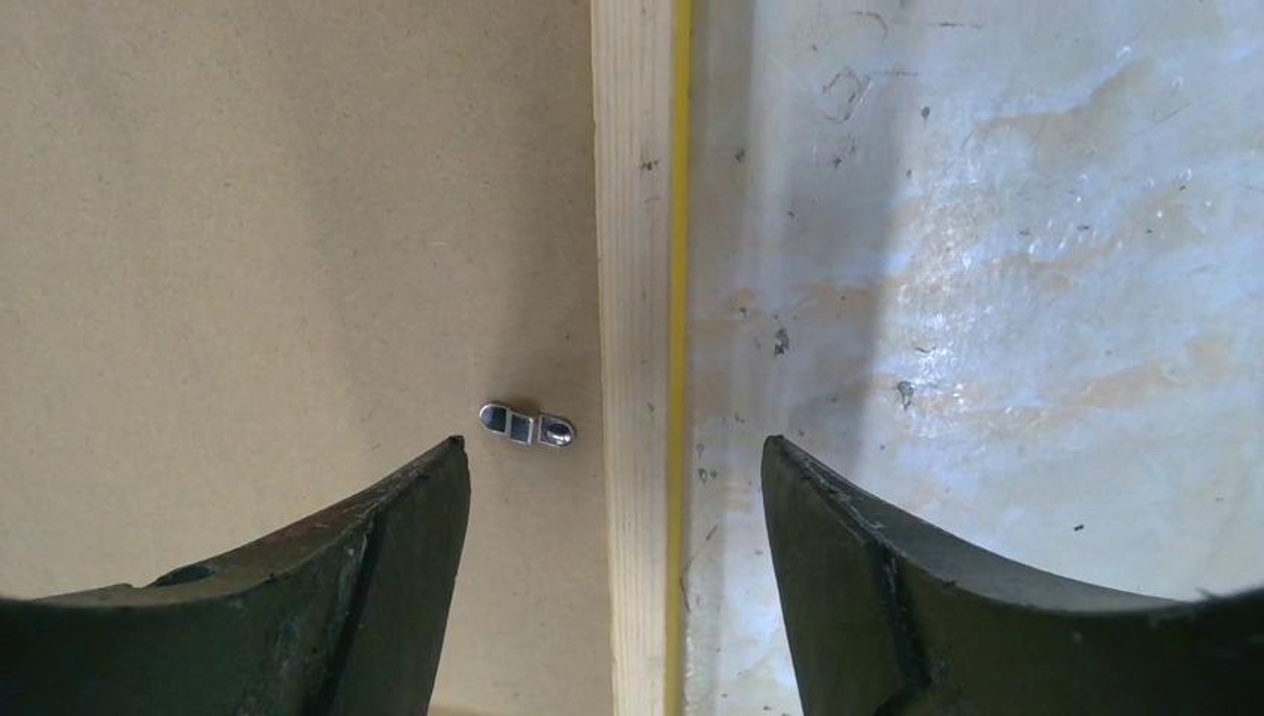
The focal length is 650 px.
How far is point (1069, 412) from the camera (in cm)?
13.8
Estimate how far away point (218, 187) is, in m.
0.158
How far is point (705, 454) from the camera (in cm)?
16.1
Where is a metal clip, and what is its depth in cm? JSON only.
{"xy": [550, 431], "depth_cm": 16.6}
